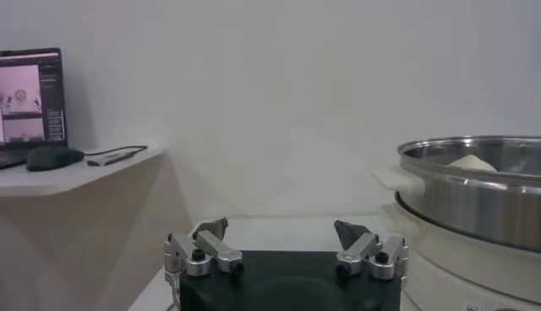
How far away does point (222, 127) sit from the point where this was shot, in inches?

27.9in

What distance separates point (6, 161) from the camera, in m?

0.561m

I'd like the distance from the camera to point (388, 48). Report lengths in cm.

64.7cm

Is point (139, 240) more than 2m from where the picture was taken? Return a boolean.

false

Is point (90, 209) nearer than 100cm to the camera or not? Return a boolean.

true

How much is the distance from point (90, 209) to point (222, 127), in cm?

45.1cm

